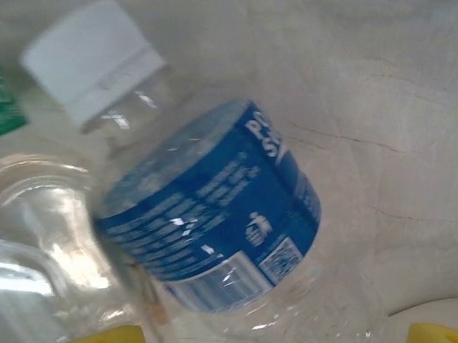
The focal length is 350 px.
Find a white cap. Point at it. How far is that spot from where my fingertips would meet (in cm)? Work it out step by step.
Where the fingertips would meet: pixel (275, 342), depth ≈ 9.3 cm
White cap: pixel (93, 56), depth ≈ 8.4 cm
Ahead = object depth − fingertip depth = 8.4 − 9.3 = -0.9 cm
Right of the fingertips ≈ -4.4 cm
Down from the fingertips ≈ -7.3 cm
Straight-line distance = √(ahead² + right² + down²) = √((-0.9)² + (-4.4)² + (-7.3)²) = 8.6 cm
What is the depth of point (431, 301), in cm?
23.2
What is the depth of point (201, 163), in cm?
8.7
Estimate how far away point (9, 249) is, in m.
0.143
